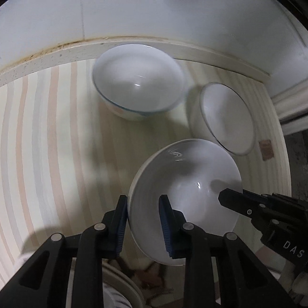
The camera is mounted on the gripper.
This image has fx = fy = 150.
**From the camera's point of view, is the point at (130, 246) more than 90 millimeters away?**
yes

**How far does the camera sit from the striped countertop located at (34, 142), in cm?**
It's about 16.0 centimeters away.

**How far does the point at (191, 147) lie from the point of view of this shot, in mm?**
Somewhere near 126 millimeters.

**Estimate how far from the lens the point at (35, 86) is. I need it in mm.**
It's about 169 millimeters away.

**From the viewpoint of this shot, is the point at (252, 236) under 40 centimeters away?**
yes

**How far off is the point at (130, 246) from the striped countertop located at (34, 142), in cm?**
They're about 21.0 centimeters apart.

